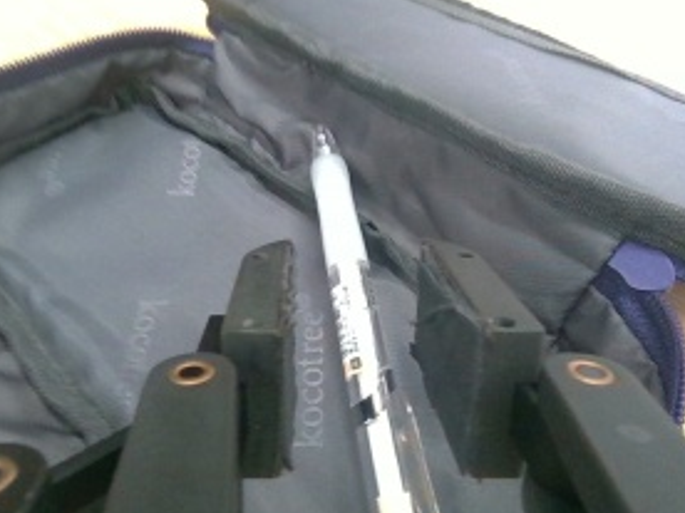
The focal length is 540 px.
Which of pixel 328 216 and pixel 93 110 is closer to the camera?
pixel 328 216

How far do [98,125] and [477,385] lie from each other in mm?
176

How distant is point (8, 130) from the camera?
17.5 centimetres

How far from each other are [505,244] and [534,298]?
1.6 cm

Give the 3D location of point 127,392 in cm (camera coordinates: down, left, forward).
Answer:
(3.6, 5.7, 14.0)

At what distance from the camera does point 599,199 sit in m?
0.130

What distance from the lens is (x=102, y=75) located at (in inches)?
7.39

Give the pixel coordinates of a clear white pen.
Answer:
[341, 256]

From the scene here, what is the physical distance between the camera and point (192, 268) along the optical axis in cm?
16.4

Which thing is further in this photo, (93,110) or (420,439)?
(93,110)

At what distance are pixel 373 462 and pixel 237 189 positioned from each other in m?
0.100

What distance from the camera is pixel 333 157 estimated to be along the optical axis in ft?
0.553

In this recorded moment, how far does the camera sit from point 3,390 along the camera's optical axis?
0.426 ft

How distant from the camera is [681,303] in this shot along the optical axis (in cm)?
16.6

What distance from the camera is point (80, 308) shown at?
0.502ft

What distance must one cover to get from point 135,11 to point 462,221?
200mm

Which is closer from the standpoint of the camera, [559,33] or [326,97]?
[326,97]

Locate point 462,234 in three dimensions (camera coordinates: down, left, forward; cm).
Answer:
(-0.6, -3.4, 15.7)
